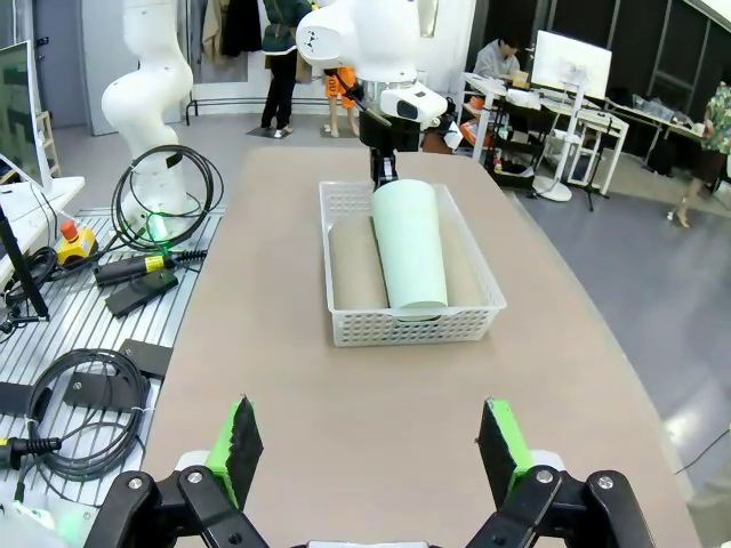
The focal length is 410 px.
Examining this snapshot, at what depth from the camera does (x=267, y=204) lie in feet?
2.497

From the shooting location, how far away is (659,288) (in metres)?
2.188

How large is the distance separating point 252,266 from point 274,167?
1.235 feet

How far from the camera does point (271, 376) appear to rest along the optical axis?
45.9cm

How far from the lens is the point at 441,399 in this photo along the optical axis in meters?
0.454

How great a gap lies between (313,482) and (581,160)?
11.858 feet

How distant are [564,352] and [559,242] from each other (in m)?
2.189

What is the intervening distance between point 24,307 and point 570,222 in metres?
3.019

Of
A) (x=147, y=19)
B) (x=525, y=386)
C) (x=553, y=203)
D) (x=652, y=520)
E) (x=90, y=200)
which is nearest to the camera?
(x=652, y=520)

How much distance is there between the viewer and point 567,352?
0.525 m

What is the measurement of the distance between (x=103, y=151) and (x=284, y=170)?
328.8 centimetres

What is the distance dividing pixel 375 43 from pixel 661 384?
6.364 feet

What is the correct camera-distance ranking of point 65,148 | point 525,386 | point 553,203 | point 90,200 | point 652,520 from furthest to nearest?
point 65,148 > point 553,203 > point 90,200 > point 525,386 > point 652,520

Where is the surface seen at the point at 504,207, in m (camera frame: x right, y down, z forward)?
(0.291, -0.170, 0.837)

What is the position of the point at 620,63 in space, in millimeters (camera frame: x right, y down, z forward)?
(2948, -2607, 3679)

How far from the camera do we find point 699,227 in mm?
3057

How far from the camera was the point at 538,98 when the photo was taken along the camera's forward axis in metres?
2.665

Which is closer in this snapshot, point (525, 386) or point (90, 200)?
point (525, 386)

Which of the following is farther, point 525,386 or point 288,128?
point 288,128

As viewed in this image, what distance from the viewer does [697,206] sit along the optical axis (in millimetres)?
3498

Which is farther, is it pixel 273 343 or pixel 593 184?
pixel 593 184

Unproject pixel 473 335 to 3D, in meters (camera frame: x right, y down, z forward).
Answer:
(0.136, 0.061, 0.518)

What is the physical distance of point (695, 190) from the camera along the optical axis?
2783mm
